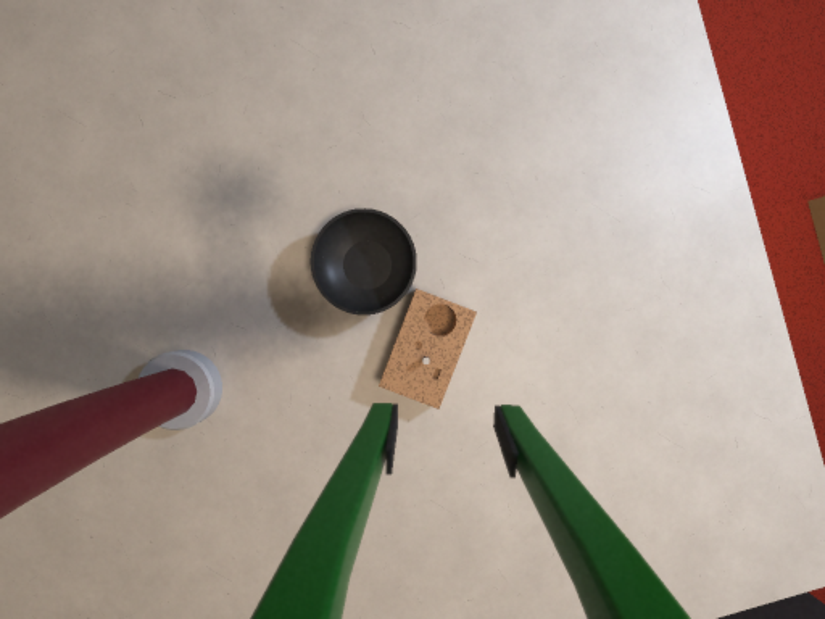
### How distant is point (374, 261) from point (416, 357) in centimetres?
12.0

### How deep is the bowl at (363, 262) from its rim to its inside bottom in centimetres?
3.1

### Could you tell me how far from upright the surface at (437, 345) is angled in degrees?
89

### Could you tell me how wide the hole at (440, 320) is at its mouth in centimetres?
3.6

